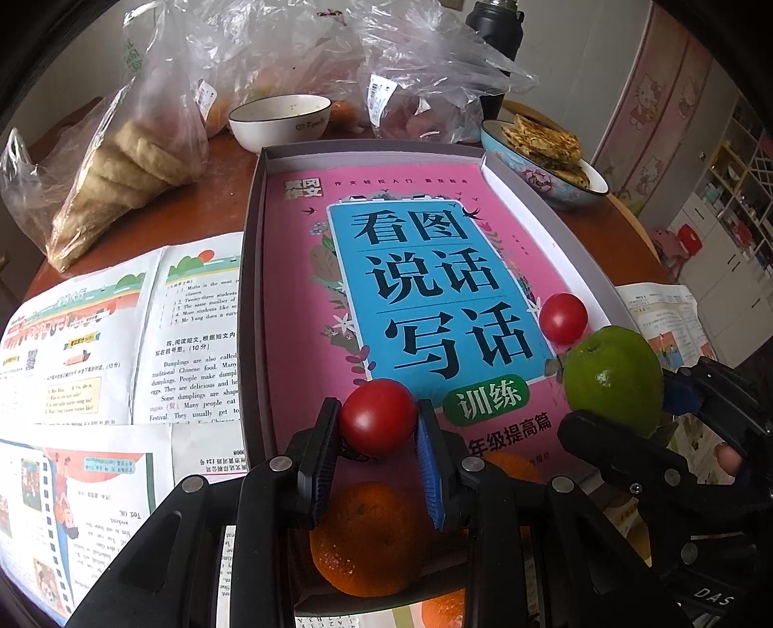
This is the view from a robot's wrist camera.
Of the red cherry tomato seen at <379, 413> and the orange seen at <368, 541>, nearest the camera position is the orange.
The real-world width of the red cherry tomato seen at <379, 413> is close to 30 mm.
Measured in 3D, the distance from the red cherry tomato seen at <379, 413> to the white bowl seen at <291, 119> is 268 mm.
